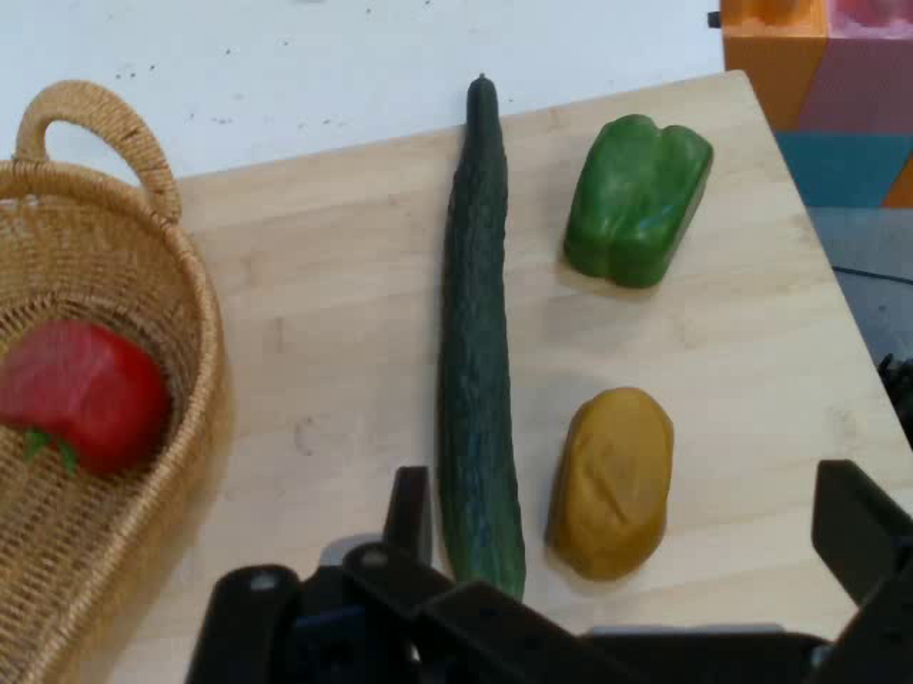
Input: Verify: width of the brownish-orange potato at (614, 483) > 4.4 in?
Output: No.
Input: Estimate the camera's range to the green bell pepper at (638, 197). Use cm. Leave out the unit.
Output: 45.3
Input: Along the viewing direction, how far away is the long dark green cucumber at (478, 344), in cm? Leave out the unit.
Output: 45.0
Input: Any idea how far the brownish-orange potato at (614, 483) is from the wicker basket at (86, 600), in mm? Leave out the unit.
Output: 234
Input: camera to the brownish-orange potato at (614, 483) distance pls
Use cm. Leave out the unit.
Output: 39.2
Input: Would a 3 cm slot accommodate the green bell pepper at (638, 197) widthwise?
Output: No.
